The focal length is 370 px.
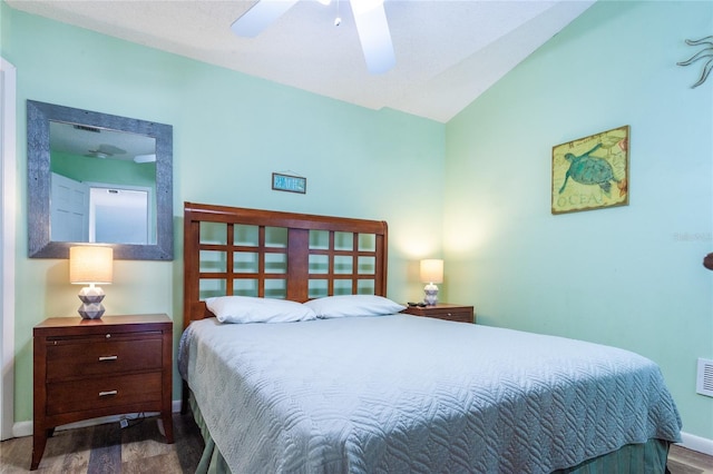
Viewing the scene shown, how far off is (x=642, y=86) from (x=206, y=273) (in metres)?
3.10

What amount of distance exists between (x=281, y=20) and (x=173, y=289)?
1885 mm

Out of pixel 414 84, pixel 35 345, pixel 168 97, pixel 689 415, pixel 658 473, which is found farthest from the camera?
pixel 414 84

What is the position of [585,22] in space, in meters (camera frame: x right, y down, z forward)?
(1.64, -1.54, 2.67)

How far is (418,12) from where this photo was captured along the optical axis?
2301mm

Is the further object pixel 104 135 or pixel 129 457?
pixel 104 135

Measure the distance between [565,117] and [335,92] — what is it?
182 centimetres

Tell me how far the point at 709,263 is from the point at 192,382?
9.38ft

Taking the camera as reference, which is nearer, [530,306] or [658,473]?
[658,473]

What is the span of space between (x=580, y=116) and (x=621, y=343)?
5.23ft

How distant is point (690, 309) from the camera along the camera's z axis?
2119 millimetres

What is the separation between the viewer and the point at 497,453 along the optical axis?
107cm

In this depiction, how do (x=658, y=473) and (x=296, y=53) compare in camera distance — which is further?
(x=296, y=53)

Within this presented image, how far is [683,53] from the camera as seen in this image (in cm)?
217

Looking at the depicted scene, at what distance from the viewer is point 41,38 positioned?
2.21m

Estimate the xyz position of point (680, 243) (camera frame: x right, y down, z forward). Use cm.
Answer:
(188, 4, 217)

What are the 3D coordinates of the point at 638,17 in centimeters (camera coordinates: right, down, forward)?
(180, -140, 237)

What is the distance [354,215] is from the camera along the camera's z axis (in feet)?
11.0

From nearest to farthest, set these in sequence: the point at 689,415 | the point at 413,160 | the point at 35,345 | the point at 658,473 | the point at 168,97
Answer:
1. the point at 658,473
2. the point at 35,345
3. the point at 689,415
4. the point at 168,97
5. the point at 413,160

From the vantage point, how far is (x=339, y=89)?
3117mm

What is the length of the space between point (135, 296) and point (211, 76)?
1.63 meters

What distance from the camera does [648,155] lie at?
2309mm

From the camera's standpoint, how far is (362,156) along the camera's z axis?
3.40m
